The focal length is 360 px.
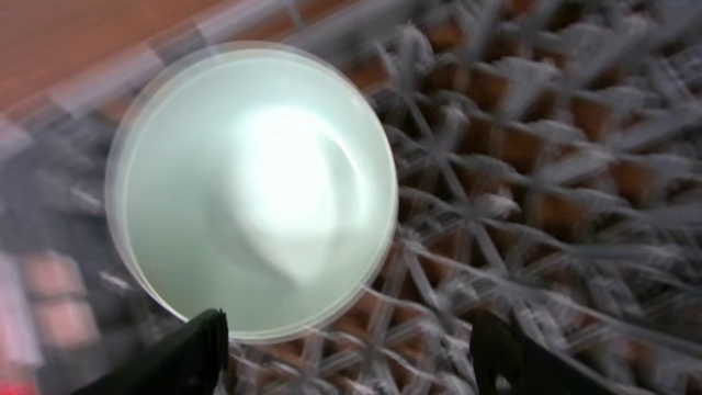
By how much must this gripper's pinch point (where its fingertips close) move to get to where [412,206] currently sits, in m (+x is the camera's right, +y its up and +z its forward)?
(0.049, 0.027, 0.169)

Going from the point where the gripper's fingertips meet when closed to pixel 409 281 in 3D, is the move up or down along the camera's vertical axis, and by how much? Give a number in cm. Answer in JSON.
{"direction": "down", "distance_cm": 2.6}

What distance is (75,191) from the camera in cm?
25.9

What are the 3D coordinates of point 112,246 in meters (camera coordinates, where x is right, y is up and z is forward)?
(-0.182, -0.039, 0.273)

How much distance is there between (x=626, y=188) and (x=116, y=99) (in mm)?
344

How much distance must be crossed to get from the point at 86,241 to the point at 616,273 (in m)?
0.373

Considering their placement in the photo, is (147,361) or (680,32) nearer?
(147,361)

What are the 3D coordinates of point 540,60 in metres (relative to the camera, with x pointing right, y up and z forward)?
(0.146, 0.103, 0.268)

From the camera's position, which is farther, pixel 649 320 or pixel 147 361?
pixel 649 320

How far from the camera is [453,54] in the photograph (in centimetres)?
27.2

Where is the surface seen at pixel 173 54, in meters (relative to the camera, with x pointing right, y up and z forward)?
(-0.102, 0.083, 0.207)

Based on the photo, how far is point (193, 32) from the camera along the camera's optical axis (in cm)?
20.3

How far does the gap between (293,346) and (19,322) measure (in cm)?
15.9

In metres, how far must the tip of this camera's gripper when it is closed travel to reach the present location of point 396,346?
0.173

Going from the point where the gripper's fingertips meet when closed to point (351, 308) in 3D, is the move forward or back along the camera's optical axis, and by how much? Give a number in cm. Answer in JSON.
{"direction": "forward", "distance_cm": 16.2}

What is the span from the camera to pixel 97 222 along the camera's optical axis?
0.271 meters

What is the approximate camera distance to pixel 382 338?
9.88 inches

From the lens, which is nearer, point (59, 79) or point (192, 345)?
point (192, 345)

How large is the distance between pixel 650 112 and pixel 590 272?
4.90 inches

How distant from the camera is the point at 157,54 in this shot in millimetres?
203

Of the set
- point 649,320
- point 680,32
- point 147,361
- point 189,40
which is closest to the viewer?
point 147,361

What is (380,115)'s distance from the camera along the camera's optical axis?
275mm

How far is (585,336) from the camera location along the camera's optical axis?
236 millimetres

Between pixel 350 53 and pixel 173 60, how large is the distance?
12.2 cm

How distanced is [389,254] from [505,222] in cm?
8.5

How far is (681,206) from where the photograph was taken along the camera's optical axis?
24.0 cm

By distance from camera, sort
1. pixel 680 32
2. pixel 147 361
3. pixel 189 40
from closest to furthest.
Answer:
pixel 147 361, pixel 189 40, pixel 680 32
